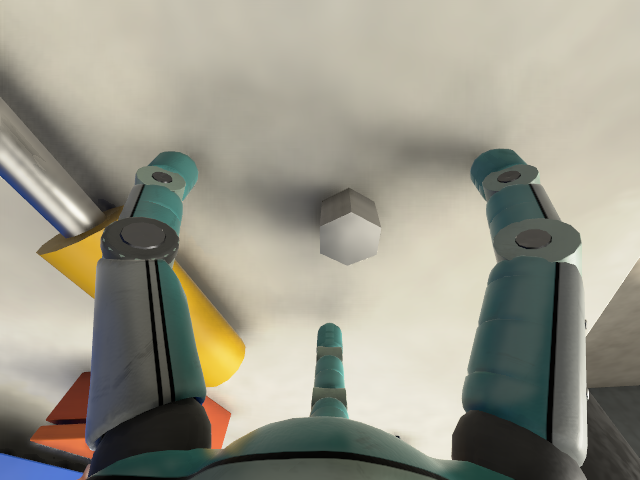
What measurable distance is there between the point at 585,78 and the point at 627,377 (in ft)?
10.231

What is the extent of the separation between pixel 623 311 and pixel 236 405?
2.178 m

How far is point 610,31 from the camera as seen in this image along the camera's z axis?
8.7cm

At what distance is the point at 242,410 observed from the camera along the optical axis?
0.356 meters

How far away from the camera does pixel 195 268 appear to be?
174 millimetres

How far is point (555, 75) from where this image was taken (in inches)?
3.77

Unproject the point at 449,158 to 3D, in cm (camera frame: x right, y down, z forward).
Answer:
(6.3, -4.0, 11.8)

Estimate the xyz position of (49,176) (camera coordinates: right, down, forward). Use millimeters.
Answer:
(-122, -29, 109)

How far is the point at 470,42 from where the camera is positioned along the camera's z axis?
9.1cm

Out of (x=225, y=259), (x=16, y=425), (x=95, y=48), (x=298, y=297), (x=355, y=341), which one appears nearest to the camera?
(x=95, y=48)

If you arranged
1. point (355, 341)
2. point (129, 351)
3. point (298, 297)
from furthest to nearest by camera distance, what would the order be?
point (355, 341) > point (298, 297) > point (129, 351)

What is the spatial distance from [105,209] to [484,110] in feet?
0.684

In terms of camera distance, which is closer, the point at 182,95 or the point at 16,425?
the point at 182,95

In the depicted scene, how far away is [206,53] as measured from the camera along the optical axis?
0.318ft

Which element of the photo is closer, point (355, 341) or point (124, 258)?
point (124, 258)

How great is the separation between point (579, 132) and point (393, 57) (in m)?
0.091

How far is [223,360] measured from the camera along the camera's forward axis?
18.2 centimetres

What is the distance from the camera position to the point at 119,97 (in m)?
0.108

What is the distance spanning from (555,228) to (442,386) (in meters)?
0.281

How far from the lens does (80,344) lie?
254 mm

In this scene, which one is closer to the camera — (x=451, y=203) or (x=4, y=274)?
(x=451, y=203)

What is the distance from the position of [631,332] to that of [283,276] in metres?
2.477

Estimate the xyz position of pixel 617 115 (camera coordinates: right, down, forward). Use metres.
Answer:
(0.127, -0.053, 0.103)
